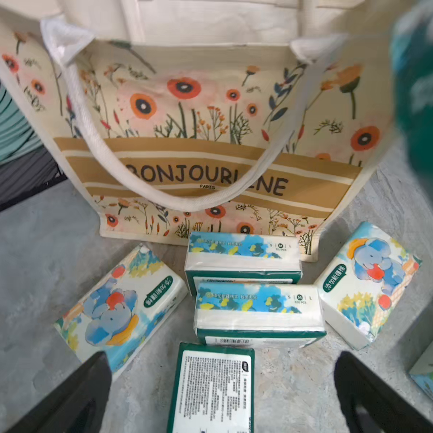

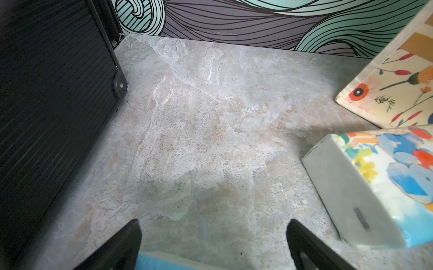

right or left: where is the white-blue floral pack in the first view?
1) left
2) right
1)
